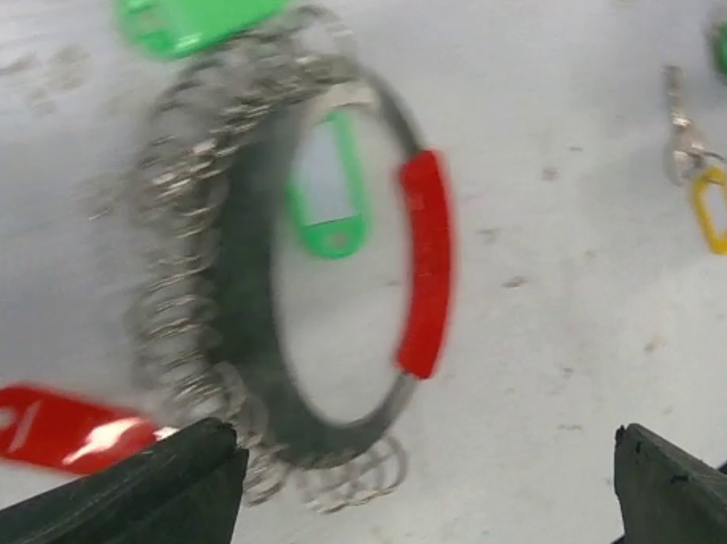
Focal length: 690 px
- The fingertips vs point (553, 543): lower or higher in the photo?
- Higher.
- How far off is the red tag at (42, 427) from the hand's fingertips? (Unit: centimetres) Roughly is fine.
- 11 cm.
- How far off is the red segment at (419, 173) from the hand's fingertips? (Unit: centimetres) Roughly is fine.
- 11 cm.
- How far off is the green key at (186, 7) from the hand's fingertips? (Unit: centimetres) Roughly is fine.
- 13 cm.
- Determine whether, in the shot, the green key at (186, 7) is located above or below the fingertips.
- Above.
